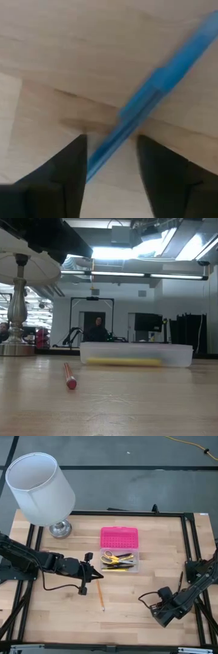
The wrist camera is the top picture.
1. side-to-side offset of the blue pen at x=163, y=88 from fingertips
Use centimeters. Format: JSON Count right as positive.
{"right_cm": 2.2}
